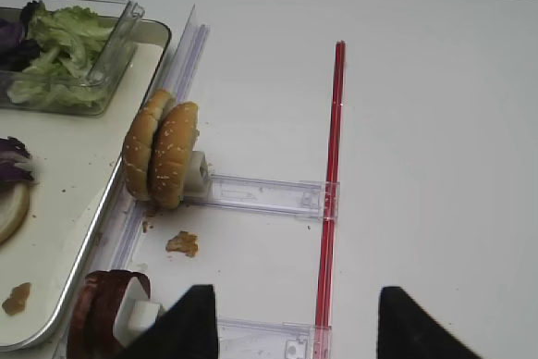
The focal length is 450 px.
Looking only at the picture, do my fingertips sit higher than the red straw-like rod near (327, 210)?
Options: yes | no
no
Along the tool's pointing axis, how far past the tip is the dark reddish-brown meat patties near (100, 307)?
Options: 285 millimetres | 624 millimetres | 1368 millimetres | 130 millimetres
130 millimetres
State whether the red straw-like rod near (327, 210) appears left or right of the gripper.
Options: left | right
right
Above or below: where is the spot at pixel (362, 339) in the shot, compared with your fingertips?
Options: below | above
below
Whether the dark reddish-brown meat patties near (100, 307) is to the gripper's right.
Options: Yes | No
No
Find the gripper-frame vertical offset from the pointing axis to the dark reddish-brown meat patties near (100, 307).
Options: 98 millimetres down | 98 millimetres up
98 millimetres down
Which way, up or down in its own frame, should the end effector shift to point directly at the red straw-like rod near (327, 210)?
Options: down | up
down
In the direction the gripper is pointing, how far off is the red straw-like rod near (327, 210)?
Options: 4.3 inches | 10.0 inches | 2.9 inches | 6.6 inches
10.0 inches
